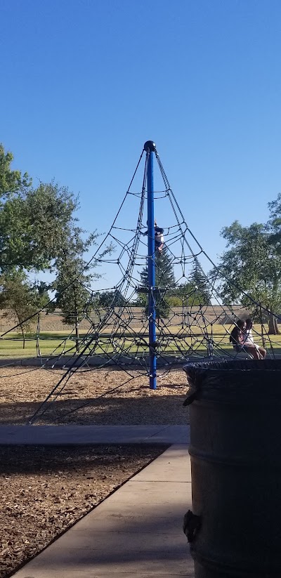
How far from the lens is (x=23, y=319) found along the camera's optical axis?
30.8m

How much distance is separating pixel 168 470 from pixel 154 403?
5.09 meters

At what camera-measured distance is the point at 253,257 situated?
150ft

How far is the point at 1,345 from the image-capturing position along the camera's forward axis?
39562mm

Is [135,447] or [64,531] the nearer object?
[64,531]

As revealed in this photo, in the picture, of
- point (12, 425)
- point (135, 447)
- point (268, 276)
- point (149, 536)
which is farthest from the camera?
point (268, 276)

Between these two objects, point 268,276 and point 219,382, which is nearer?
point 219,382

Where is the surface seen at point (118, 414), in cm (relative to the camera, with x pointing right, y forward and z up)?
(-35, 1094, -198)

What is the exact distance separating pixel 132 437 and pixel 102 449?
60 centimetres

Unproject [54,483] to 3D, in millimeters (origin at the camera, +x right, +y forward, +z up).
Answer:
(-821, 6590, -1856)

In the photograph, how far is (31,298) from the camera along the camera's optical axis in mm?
32281

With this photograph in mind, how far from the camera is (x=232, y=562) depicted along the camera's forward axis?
256 cm

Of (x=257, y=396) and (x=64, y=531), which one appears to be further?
(x=64, y=531)

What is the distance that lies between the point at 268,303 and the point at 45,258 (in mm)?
14293

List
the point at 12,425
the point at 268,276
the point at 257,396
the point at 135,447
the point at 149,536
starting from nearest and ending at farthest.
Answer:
the point at 257,396 < the point at 149,536 < the point at 135,447 < the point at 12,425 < the point at 268,276

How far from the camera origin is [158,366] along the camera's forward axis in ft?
45.0

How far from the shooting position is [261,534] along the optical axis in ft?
8.30

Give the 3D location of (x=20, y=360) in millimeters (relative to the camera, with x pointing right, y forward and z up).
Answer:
(-3740, 21578, -2237)

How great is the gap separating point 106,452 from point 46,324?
53.8 m

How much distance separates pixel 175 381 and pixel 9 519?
9.93 meters

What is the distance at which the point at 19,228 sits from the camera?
38.2m

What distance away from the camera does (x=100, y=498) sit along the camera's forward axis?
5996 millimetres

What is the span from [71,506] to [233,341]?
8.47 m
